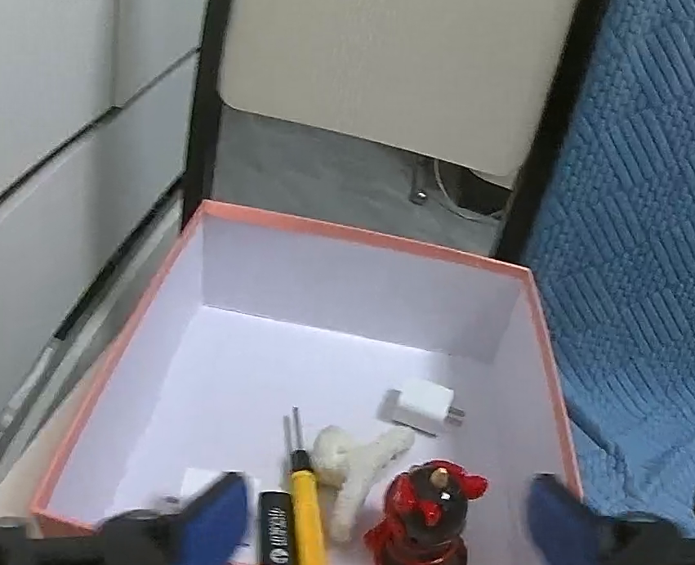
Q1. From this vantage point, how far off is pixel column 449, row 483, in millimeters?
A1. Roughly 368 mm.

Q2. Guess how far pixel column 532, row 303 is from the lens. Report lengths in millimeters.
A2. Pixel column 532, row 303 sits about 508 mm away.

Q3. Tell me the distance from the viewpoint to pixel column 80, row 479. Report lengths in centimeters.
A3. The depth is 32.5 cm.

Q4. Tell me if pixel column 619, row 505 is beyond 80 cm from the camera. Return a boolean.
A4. False

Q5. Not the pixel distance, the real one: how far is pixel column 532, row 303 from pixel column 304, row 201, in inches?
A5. Around 45.7 in.

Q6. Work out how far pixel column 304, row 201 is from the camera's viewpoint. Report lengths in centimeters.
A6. Maybe 161.2 cm.

